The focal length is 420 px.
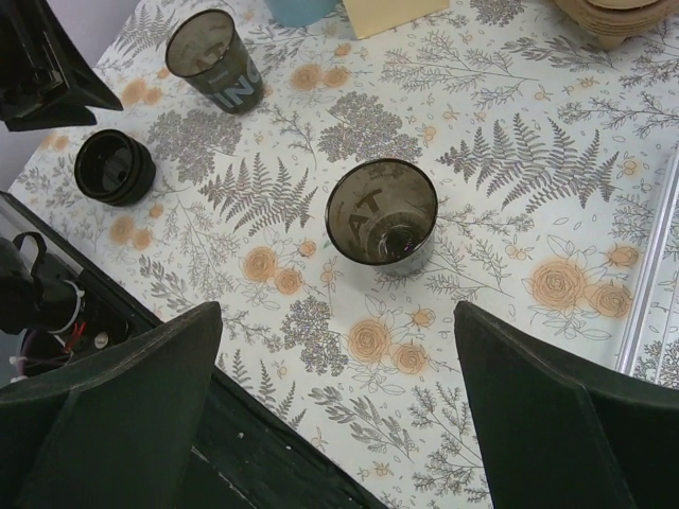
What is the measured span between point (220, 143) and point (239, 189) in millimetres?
76

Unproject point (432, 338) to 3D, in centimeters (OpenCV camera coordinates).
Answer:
(8.3, 7.1, 37.3)

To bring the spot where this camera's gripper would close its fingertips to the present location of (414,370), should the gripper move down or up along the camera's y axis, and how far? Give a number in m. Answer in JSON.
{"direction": "down", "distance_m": 0.080}

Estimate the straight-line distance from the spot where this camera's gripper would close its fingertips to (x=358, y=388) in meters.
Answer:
0.254

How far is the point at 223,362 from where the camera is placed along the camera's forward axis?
1.423 feet

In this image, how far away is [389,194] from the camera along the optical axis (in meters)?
0.377

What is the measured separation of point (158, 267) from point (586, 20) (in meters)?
0.503

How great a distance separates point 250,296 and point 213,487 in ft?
0.618

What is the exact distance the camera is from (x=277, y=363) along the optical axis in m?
0.414

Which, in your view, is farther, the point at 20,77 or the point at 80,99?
the point at 80,99

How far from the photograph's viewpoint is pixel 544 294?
0.353m

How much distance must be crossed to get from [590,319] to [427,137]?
0.229 metres

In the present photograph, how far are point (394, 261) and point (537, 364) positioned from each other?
0.226 meters

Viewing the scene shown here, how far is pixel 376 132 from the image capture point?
453mm

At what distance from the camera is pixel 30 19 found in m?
0.331

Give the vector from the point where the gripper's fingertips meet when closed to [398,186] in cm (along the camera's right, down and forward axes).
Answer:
(5.2, -8.2, 21.3)

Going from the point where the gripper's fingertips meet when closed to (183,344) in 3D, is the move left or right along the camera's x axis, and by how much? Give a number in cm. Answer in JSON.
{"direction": "left", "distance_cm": 4.2}

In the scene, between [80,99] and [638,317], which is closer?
[638,317]

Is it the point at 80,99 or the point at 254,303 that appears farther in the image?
the point at 254,303

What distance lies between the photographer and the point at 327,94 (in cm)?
48.9

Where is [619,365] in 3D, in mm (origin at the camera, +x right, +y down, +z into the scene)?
(218, 83, 322)

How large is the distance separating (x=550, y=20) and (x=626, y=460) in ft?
1.601

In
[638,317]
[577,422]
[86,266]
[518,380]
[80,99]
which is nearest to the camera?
[577,422]

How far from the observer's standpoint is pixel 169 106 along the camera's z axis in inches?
22.53

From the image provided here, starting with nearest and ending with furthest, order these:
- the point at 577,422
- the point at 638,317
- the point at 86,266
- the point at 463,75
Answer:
the point at 577,422 < the point at 638,317 < the point at 463,75 < the point at 86,266

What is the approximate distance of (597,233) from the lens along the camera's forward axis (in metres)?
0.353

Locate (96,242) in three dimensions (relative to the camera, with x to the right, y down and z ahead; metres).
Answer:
(-0.320, -0.022, 0.543)
